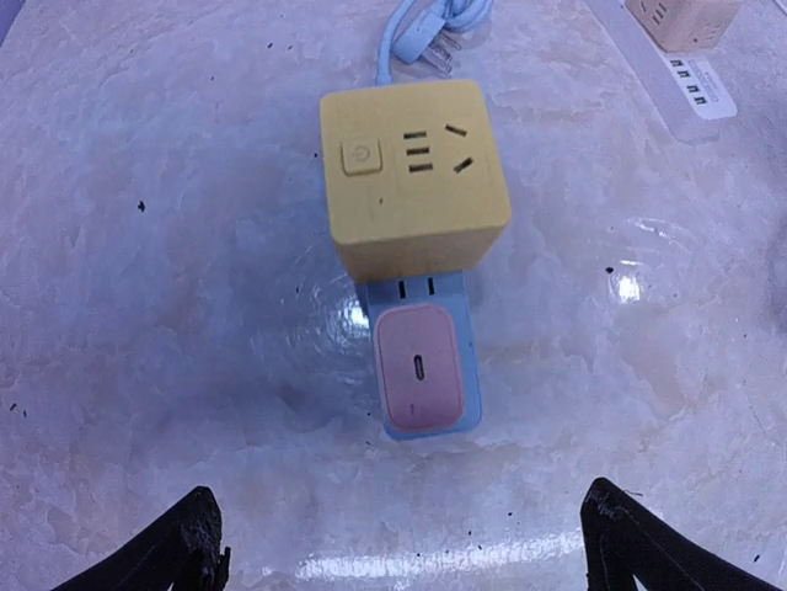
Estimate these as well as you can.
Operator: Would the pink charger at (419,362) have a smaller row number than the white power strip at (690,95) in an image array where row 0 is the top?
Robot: No
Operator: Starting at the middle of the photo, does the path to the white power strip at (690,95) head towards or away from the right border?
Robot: Towards
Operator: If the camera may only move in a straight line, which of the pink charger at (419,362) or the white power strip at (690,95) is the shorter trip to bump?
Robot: The pink charger
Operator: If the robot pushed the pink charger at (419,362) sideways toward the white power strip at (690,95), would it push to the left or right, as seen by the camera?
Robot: Right
